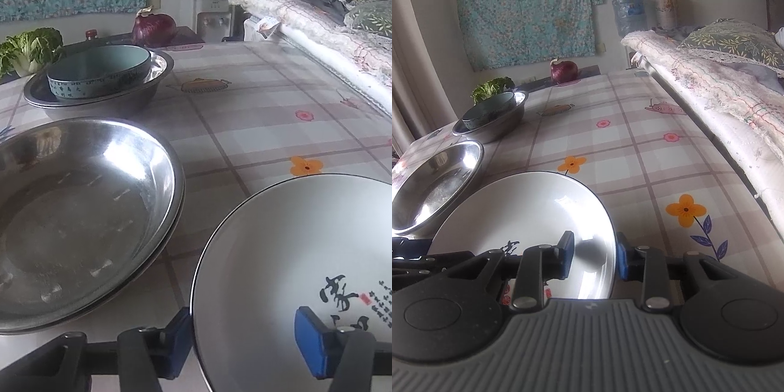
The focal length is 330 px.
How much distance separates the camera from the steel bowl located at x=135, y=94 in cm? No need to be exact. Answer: 31 centimeters
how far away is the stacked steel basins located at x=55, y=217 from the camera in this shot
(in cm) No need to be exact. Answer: 24 centimeters
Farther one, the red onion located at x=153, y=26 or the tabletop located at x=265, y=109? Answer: the red onion
